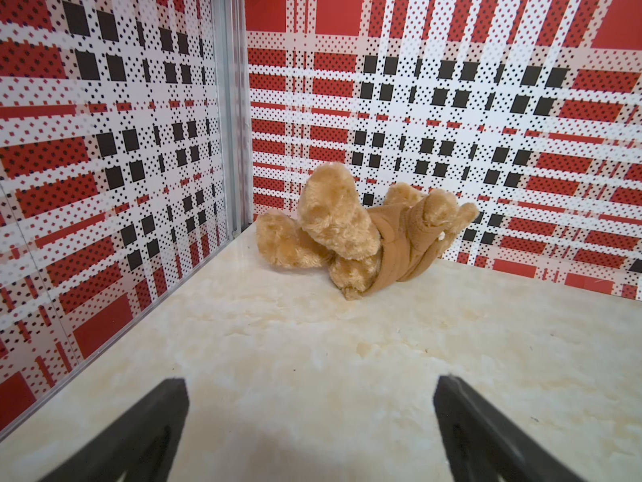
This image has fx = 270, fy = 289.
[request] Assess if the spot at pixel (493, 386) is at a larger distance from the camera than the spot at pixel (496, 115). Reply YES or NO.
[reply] NO.
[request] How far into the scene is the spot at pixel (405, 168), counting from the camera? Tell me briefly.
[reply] I'd say 48.3 centimeters.
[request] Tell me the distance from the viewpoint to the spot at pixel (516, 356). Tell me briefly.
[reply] Estimated at 31.5 centimeters.
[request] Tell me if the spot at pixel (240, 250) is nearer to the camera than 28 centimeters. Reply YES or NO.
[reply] NO.
